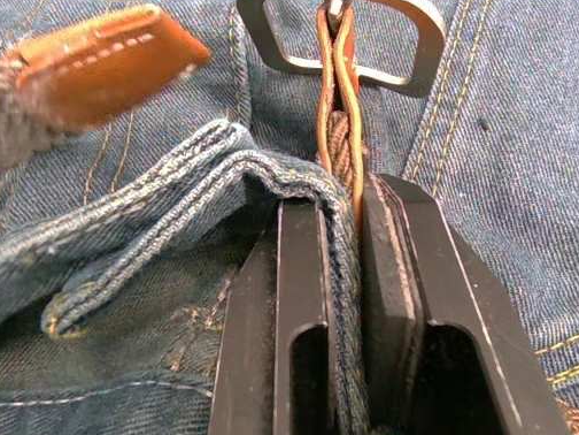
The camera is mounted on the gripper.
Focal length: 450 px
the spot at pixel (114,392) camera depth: 8.3cm
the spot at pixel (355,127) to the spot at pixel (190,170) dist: 3.3cm
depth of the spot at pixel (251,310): 6.3cm
